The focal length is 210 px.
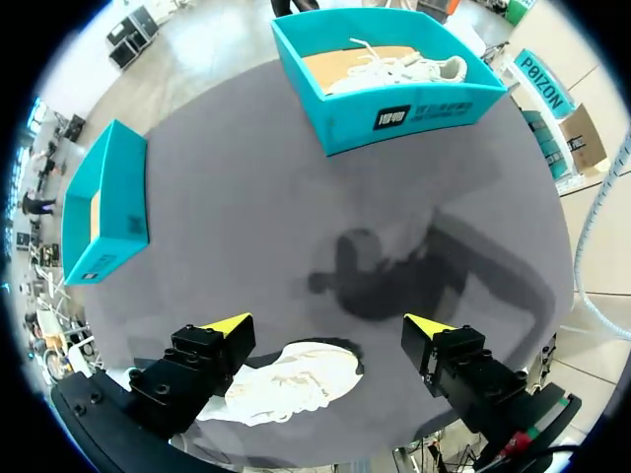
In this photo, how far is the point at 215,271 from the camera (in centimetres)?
31.6

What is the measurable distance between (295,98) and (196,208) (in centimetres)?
28.7

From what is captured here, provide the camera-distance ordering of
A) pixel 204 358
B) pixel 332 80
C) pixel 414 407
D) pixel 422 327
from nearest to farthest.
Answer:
1. pixel 204 358
2. pixel 422 327
3. pixel 414 407
4. pixel 332 80

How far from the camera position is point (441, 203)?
0.32m

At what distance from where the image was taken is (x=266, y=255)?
317mm

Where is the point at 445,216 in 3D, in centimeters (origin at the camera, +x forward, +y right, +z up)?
(31.9, 20.1, 4.5)

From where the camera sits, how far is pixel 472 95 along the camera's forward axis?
0.700 feet

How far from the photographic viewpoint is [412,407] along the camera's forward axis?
29.1 cm

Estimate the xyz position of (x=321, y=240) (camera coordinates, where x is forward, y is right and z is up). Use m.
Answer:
(0.318, -0.011, 0.002)

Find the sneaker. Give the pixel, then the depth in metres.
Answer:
[285,384], 0.222 metres

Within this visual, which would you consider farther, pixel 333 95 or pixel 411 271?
pixel 411 271

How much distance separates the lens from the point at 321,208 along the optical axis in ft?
1.05

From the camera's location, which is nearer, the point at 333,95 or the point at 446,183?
the point at 333,95

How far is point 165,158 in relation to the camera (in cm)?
33.4

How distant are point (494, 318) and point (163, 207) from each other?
2.361ft

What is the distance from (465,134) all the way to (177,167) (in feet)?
2.02

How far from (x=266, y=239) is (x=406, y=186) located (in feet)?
0.80

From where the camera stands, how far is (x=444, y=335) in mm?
72
